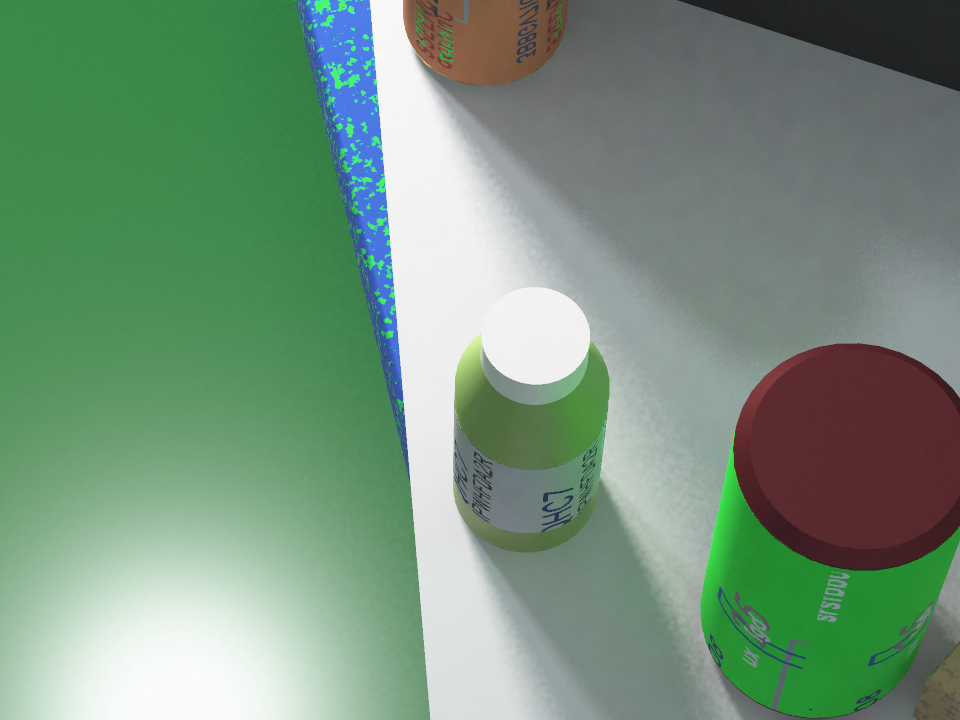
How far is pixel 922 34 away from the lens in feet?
3.358

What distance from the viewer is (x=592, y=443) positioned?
920 millimetres

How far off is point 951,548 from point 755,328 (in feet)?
0.527

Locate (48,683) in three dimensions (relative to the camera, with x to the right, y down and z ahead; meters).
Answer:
(-0.242, 0.181, 1.810)

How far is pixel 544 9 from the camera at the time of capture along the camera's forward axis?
3.313ft

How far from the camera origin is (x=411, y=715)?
5.922 feet

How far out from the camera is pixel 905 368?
86.4 cm

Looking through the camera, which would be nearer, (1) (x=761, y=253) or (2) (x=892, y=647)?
(2) (x=892, y=647)

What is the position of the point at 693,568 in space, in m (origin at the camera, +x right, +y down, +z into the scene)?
(0.064, 0.063, 0.969)

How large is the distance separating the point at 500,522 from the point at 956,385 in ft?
0.502

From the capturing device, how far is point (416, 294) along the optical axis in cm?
100.8

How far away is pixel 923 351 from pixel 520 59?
158 millimetres

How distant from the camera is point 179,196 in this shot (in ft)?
6.394

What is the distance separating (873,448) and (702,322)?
0.160m

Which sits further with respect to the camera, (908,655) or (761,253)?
(761,253)

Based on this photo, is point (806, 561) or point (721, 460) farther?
point (721, 460)

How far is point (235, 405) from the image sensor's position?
1.888 meters
